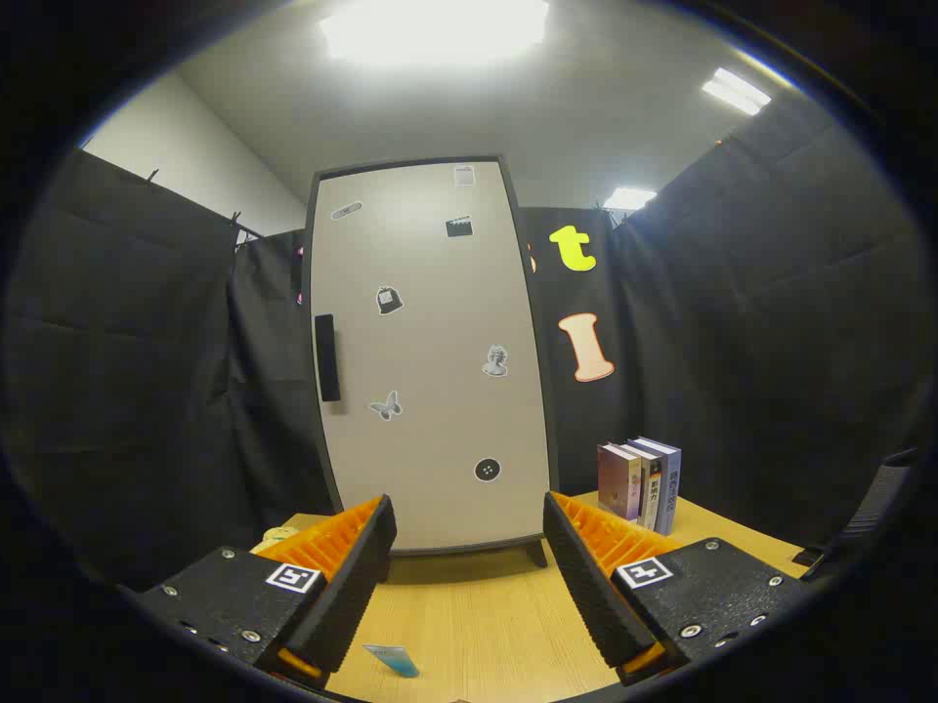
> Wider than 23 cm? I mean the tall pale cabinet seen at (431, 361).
yes
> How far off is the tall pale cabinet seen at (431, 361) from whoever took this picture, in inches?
Roughly 17.9 in from the viewpoint.
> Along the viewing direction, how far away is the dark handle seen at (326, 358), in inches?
It's about 17.1 in away.
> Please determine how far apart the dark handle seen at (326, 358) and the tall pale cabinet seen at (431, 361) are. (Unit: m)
0.155 m or so.
